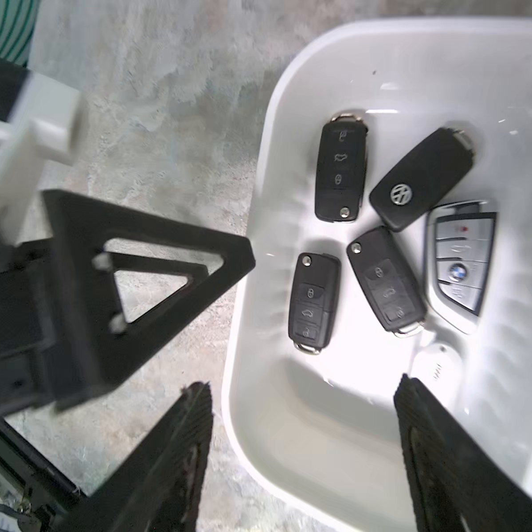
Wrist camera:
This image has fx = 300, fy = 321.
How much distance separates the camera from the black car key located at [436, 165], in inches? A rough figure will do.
7 in
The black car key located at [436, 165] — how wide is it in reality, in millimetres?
33 mm
